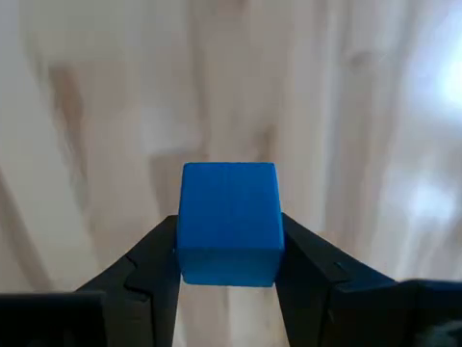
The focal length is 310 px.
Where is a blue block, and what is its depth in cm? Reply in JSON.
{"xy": [230, 224], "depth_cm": 8.8}
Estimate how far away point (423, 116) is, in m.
0.240
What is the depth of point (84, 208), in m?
0.212
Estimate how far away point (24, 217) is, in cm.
20.6
